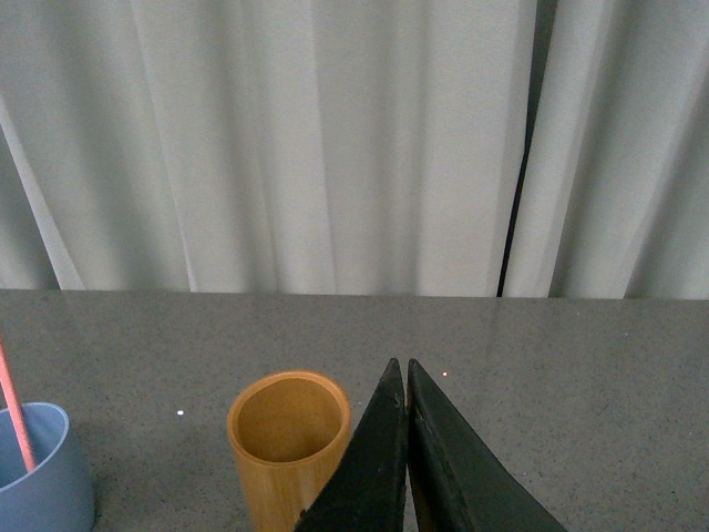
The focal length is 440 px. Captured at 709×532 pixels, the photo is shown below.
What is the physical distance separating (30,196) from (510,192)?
2.057 ft

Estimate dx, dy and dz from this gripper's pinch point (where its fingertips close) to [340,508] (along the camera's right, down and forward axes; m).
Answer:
(-0.010, 0.010, -0.041)

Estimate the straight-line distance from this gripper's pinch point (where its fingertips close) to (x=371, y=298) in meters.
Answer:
0.532

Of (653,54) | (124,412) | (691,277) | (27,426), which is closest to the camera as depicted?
(27,426)

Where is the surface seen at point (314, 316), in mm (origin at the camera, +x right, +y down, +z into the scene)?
(-56, 61, 599)

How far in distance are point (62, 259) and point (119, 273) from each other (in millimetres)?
76

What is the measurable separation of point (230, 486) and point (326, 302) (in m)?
0.294

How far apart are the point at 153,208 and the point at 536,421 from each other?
571 mm

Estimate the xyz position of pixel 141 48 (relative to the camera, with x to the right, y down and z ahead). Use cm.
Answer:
(-23.4, -24.5, 47.8)

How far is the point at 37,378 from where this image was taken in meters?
0.502

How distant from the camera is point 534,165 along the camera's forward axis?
54.8 cm

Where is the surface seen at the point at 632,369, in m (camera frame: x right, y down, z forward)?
(0.317, 0.112, 0.501)

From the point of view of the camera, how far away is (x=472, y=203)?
563mm

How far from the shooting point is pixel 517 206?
1.957ft

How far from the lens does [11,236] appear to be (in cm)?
63.2

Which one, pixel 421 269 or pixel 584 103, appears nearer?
pixel 584 103

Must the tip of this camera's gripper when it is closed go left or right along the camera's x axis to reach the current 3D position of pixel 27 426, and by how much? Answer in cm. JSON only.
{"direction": "left", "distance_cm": 25.1}

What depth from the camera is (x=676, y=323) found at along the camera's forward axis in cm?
57.5

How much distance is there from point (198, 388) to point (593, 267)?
21.43 inches

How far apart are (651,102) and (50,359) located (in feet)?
2.535

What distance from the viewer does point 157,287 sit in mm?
706

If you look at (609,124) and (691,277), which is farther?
(691,277)

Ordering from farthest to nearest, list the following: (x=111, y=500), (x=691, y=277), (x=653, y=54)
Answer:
(x=691, y=277) → (x=653, y=54) → (x=111, y=500)

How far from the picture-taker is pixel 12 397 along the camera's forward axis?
311 mm

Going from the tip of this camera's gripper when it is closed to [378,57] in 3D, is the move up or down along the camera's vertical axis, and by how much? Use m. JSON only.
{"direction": "up", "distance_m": 0.267}

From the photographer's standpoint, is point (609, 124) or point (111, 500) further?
point (609, 124)

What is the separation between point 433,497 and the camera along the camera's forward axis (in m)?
0.072
